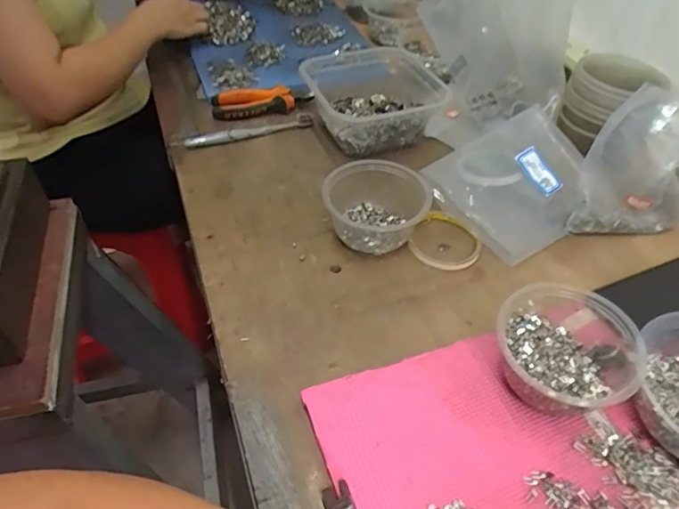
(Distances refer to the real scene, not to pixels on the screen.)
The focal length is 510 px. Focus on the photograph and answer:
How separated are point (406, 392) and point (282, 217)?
0.255 meters

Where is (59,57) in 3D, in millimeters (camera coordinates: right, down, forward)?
(-360, -253, 661)

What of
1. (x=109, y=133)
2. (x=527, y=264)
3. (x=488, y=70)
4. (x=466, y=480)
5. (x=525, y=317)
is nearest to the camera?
(x=466, y=480)

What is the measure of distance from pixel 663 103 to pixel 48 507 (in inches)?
24.82

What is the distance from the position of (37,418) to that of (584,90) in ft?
2.435

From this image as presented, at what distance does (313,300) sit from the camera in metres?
0.526

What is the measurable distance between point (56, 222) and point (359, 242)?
0.369 metres

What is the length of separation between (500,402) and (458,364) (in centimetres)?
4.7

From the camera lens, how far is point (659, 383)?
1.416 feet

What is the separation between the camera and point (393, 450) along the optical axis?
41.2cm

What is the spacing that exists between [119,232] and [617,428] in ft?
2.806

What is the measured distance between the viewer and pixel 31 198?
580 millimetres

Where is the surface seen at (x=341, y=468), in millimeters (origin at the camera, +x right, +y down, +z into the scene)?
(2, 166, 399)

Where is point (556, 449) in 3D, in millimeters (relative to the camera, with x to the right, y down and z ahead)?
(175, 158, 415)

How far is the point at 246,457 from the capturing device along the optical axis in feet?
1.350

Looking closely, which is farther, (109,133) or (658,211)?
(109,133)

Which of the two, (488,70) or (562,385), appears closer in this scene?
(562,385)

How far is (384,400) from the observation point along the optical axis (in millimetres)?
438

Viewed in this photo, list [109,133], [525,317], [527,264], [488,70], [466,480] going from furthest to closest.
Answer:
[109,133] → [488,70] → [527,264] → [525,317] → [466,480]

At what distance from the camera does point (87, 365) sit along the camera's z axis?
1.162 metres

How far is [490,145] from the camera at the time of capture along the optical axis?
2.184 feet

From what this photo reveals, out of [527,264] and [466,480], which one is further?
[527,264]

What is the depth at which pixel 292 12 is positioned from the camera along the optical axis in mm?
1021
